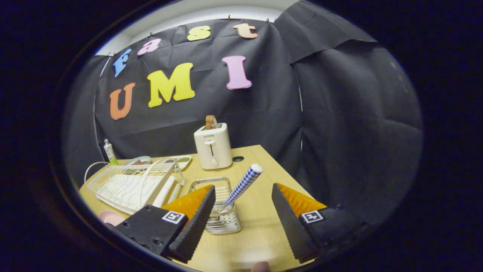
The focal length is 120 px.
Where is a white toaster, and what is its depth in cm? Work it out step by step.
Location: (212, 139)
Edge pixels: (197, 150), (230, 143)
Size in pixels = √((230 - 197)² + (150 - 143)²) = 34 px
Real size ≈ 12.2 cm
Distance = focal length · real size / size in pixels = 120 · 12.2 / 34 = 43.1 cm
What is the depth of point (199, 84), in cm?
65.0
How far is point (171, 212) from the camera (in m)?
0.062
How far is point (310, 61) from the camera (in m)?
0.511
